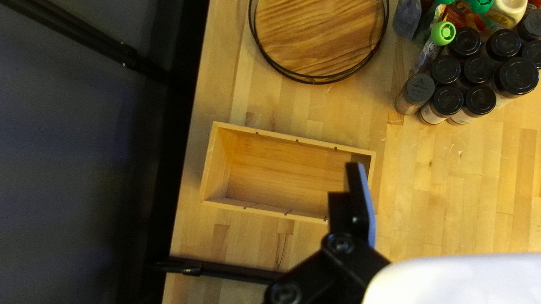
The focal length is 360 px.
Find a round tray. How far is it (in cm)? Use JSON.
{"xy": [318, 7], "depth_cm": 64.2}
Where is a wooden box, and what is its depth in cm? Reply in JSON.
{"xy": [274, 171], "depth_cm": 63.9}
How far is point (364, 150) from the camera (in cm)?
57.8
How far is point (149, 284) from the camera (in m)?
0.844
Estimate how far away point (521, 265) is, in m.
0.078
